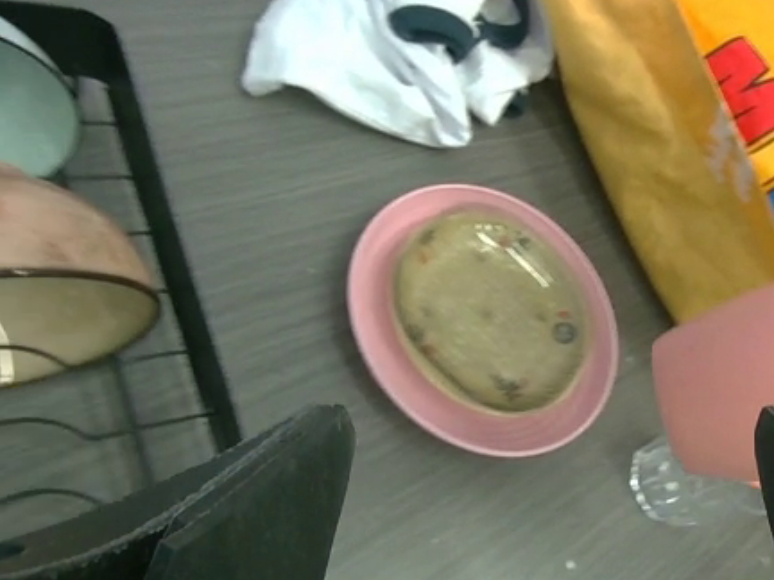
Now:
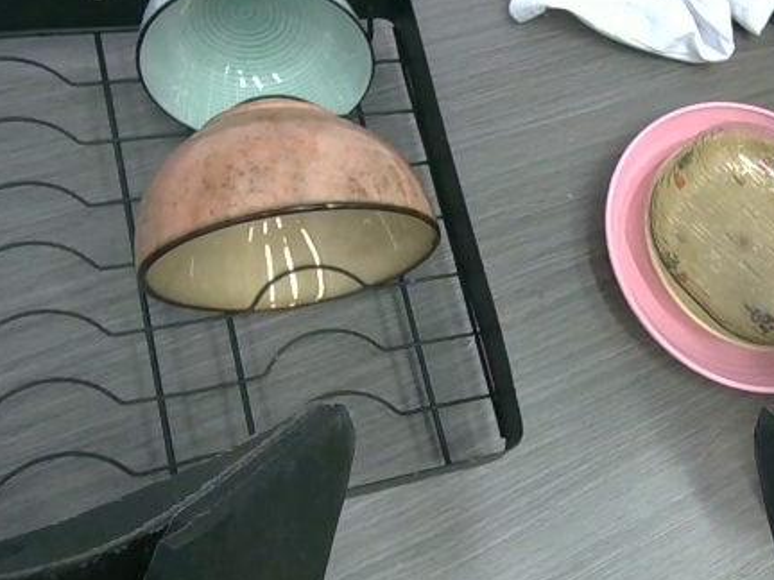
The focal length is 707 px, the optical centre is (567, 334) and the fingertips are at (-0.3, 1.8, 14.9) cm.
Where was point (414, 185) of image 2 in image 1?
[132, 255]
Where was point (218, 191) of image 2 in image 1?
out of view
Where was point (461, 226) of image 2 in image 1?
[187, 300]
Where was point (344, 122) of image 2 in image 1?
[43, 183]
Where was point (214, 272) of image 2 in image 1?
out of view
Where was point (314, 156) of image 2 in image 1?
[0, 217]
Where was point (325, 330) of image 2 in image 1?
[12, 420]
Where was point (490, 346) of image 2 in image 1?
[224, 426]
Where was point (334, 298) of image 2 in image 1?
[24, 382]
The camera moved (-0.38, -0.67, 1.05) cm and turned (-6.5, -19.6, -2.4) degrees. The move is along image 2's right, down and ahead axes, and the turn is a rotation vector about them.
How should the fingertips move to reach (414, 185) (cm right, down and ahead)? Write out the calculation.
Match in image 1: (132, 255)
Lens distortion: small
Without the rotation = (132, 255) rotated by (6.5, 19.6, 2.4) degrees = (417, 176)
Parallax in y = 176 - 185 = -9 px, too small to triangulate
Estimated depth ~ 31.4 cm
Right of the camera = (x - centre x) * depth / focal length = (414 - 567) * 31.4 / 707 = -6.8 cm
Down from the camera = (y - centre y) * depth / focal length = (185 - 334) * 31.4 / 707 = -6.6 cm
Offset = (right, down, depth) - fingertips = (-6.8, -6.6, 31.4) - (-0.3, 1.8, 14.9) = (-6.5, -8.4, 16.5) cm
Between the fingers? no
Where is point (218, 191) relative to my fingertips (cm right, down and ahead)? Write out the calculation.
Match in image 1: out of view, so can't triangulate
Estimated depth ~ 26.1 cm
Right of the camera ~ -13.0 cm
Down from the camera ~ -5.4 cm
Offset = (right, down, depth) - fingertips = (-13.0, -5.4, 26.1) - (-0.3, 1.8, 14.9) = (-12.7, -7.2, 11.2) cm
Between the fingers? no
